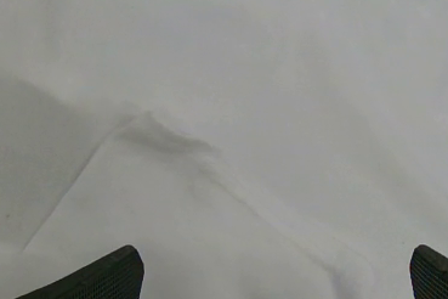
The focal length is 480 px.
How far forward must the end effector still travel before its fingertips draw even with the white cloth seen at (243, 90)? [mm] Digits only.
130
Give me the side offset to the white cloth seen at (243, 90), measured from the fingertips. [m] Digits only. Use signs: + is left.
0.021
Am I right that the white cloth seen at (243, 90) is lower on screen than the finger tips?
no
